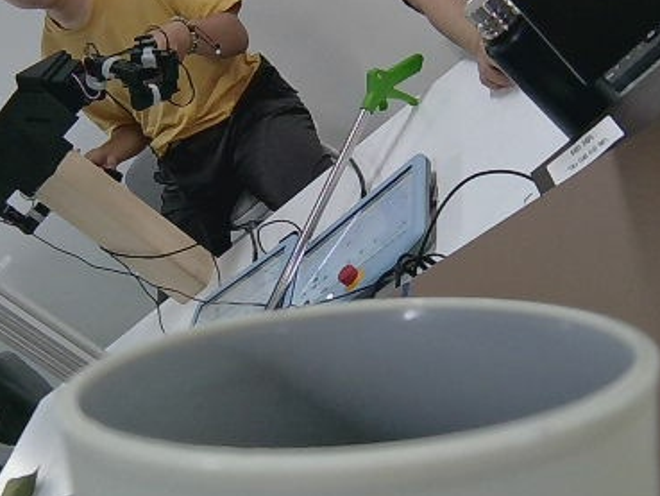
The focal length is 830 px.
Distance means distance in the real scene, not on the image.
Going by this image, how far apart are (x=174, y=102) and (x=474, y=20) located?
1280mm

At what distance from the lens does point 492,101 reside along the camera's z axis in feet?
4.10

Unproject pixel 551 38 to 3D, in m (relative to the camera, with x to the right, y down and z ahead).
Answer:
(0.196, -0.185, 0.737)

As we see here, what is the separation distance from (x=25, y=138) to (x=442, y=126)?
0.81 meters

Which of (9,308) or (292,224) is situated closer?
(9,308)

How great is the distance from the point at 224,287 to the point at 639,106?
0.93 m

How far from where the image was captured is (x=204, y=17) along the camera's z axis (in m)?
1.99

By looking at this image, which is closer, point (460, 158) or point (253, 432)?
point (253, 432)

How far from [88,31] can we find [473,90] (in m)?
1.16

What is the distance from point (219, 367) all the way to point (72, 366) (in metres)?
0.91

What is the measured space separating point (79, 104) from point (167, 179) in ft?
1.90

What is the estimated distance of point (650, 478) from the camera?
11.3cm

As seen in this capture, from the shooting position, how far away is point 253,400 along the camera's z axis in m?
0.16

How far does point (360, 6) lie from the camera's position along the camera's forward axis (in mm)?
2724

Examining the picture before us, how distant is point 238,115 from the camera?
2.00 m

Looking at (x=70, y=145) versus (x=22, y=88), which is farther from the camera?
(x=70, y=145)

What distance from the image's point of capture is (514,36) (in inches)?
33.55

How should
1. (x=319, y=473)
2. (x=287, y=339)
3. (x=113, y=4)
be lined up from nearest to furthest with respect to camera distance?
(x=319, y=473) < (x=287, y=339) < (x=113, y=4)

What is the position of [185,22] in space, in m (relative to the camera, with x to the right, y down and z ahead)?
(-0.342, -0.532, 1.942)

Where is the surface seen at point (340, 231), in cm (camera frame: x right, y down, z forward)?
(1.7, -2.5, 130.6)

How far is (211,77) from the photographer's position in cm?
200.2

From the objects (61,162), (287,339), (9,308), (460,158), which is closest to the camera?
(287,339)

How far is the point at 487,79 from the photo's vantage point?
1238 millimetres
